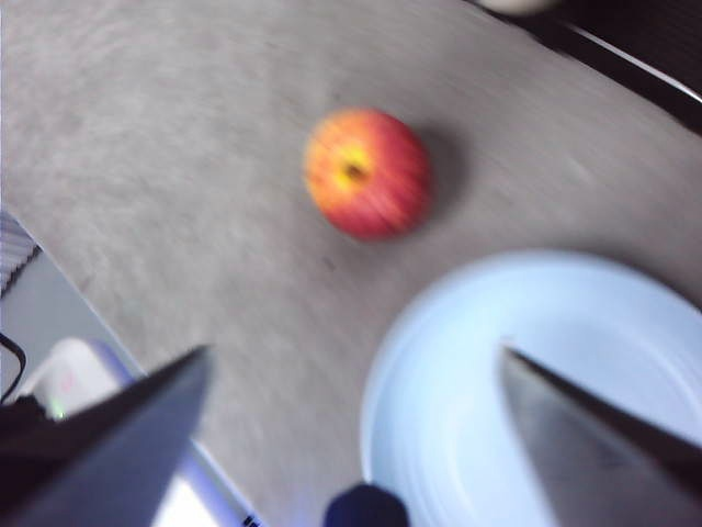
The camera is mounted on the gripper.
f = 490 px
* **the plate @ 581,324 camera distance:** 27.1 cm.
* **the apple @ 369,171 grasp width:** 7.7 cm.
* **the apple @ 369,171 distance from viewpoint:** 28.2 cm.
